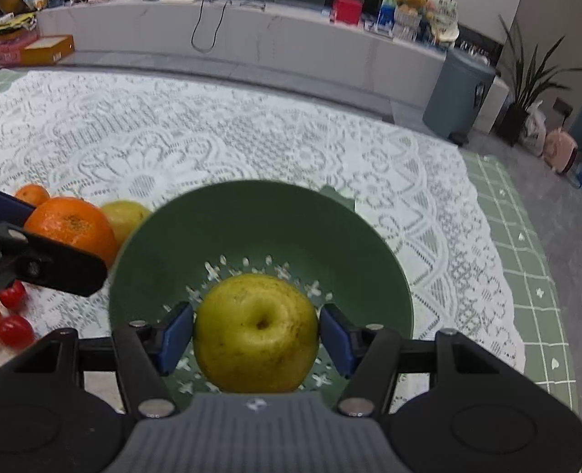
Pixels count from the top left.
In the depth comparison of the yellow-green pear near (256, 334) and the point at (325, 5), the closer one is the yellow-green pear near (256, 334).
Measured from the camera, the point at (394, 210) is 40.4 cm away.
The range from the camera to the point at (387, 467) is 4.1 cm.
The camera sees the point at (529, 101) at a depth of 147.2 cm.
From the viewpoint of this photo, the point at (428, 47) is 145.3 cm away.
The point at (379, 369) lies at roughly 7.6 cm from the camera.
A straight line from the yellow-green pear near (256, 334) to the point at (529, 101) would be 208.5 cm long.
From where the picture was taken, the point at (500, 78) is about 153.4 cm away.
